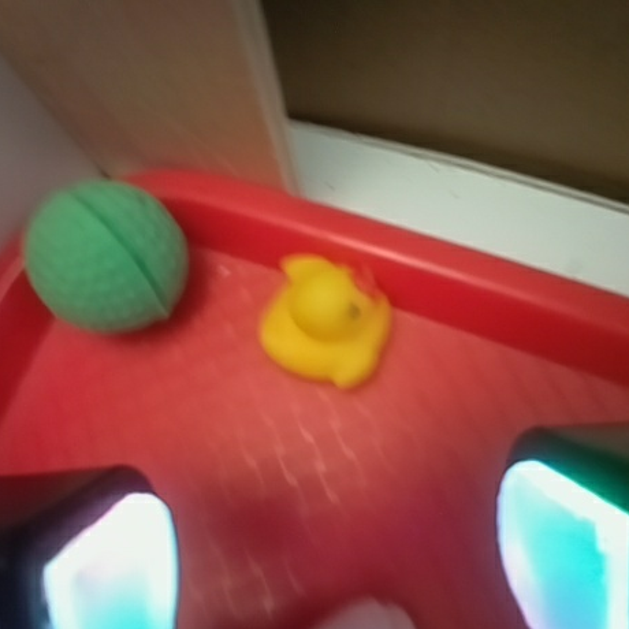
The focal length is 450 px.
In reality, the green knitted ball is 4 centimetres wide.
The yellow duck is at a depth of 11 centimetres.
